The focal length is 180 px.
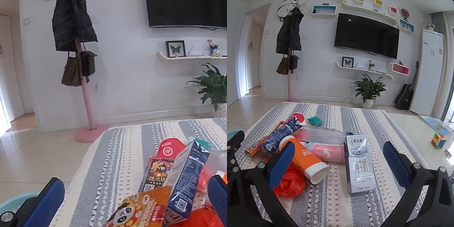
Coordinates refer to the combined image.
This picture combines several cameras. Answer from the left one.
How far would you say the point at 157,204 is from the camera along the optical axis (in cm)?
18.6

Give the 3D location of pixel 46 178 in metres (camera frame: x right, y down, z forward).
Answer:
(-0.448, 0.410, 1.071)

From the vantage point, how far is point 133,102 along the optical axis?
1.760 m

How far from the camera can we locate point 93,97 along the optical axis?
178.5 centimetres

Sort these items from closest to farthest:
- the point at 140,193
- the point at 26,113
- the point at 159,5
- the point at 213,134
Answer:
the point at 140,193 < the point at 213,134 < the point at 159,5 < the point at 26,113

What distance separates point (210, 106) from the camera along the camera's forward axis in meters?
1.513

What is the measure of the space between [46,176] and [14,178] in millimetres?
281

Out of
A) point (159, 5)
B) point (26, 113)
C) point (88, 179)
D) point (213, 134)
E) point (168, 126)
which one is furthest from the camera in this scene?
point (26, 113)

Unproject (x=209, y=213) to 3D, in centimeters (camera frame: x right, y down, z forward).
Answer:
(11.0, 11.7, 16.5)

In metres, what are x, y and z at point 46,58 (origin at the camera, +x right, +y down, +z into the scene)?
(-0.695, -0.569, 1.709)

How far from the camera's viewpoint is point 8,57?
109.74 inches

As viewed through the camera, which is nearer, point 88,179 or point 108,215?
point 108,215

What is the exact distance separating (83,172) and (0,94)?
8.512ft

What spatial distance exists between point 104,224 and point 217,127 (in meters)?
0.434

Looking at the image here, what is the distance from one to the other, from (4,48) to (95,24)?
2.128 m

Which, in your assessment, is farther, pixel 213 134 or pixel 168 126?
pixel 168 126

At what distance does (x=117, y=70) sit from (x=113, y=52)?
17.9 cm

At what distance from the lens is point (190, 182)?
0.665ft

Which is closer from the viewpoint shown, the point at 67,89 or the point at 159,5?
the point at 159,5

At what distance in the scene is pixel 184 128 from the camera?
510 mm

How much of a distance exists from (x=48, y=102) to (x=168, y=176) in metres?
1.789

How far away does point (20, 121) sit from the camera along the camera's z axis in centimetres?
271.2

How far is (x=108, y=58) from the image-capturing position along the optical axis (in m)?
1.662
